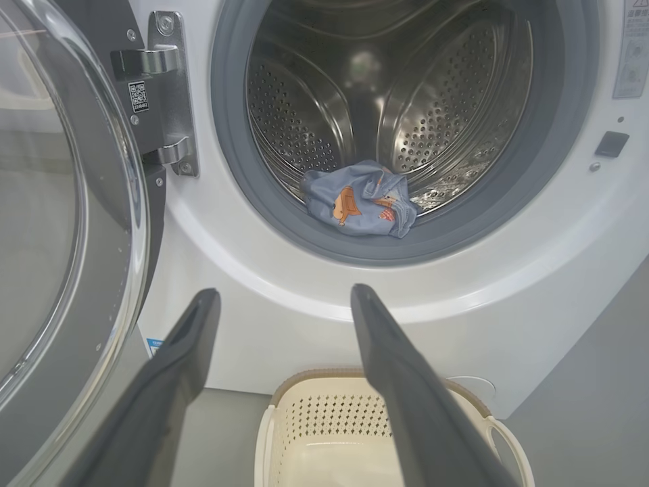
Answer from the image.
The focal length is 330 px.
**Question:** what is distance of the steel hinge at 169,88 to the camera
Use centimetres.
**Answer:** 25.4 cm.

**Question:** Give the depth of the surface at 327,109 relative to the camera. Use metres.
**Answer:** 0.559 m.

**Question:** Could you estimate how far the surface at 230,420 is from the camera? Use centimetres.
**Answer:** 47.5 cm.

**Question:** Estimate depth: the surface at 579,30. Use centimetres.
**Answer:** 24.9 cm.

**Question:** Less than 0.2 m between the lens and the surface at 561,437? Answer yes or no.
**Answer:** No.

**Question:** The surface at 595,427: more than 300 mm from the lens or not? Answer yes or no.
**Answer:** Yes.

